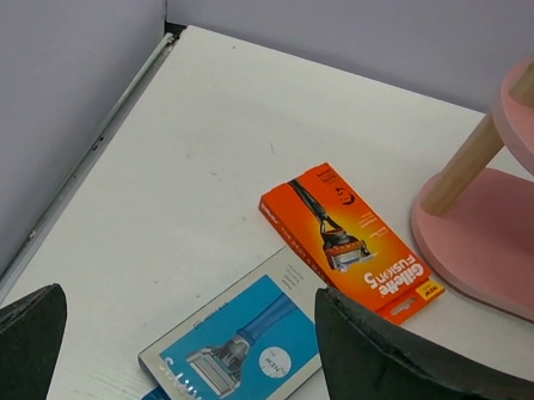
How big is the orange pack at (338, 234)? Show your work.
Actual size: about 19.2 cm
Edges: (288, 183), (414, 313)
Size in pixels = sqrt((414 - 288)^2 + (313 - 183)^2) = 181 px
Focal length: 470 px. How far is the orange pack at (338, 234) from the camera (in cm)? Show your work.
Distance = focal length * actual size / size in pixels = 470 * 19.2 / 181 = 49.9 cm
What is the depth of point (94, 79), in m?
0.587
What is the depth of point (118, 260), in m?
0.504
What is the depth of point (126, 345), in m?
0.457
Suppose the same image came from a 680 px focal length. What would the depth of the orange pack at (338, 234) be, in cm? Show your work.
Distance = focal length * actual size / size in pixels = 680 * 19.2 / 181 = 72.1 cm
